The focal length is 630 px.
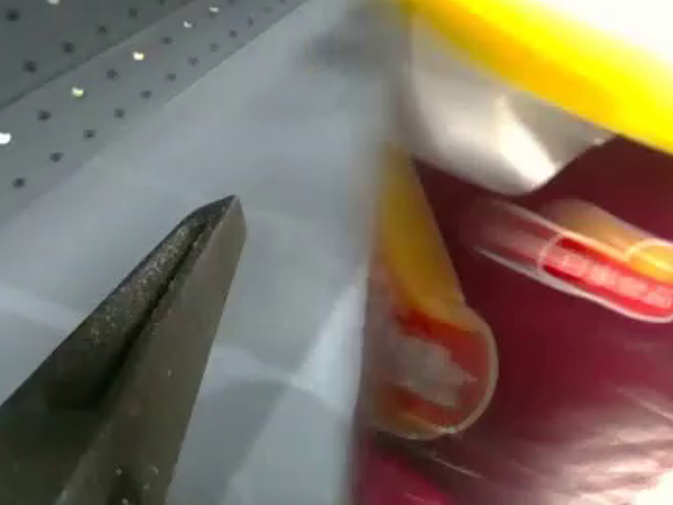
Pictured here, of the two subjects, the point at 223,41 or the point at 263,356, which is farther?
the point at 223,41

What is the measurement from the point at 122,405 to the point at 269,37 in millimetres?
447

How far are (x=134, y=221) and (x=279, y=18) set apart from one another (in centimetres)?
24.9

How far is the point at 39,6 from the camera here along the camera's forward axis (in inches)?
12.07

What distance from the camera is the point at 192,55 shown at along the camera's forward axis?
0.42 m

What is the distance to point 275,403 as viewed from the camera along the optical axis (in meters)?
0.26

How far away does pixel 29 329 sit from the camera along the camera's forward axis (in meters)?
0.28

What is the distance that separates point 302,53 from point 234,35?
50mm

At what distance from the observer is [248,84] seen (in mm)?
440

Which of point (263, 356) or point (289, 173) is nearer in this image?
point (263, 356)

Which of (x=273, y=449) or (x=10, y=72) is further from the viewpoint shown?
(x=10, y=72)

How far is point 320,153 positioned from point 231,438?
19.4cm

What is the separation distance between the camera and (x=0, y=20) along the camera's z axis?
0.29 meters

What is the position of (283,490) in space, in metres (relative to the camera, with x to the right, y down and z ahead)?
(-0.018, 0.085, 0.230)

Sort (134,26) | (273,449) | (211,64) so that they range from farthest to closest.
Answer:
(211,64)
(134,26)
(273,449)

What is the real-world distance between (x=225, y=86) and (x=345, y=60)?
0.10 m

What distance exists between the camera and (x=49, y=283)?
0.979 feet

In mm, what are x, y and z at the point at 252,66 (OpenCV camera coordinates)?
(-56, -129, 458)

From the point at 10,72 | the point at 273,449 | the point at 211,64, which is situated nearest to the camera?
the point at 273,449

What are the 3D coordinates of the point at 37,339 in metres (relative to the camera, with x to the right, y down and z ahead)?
(-0.118, 0.035, 0.276)

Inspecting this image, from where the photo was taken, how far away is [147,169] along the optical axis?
36.5 cm

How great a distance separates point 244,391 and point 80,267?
10.2 cm

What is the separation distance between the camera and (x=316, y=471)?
0.774ft
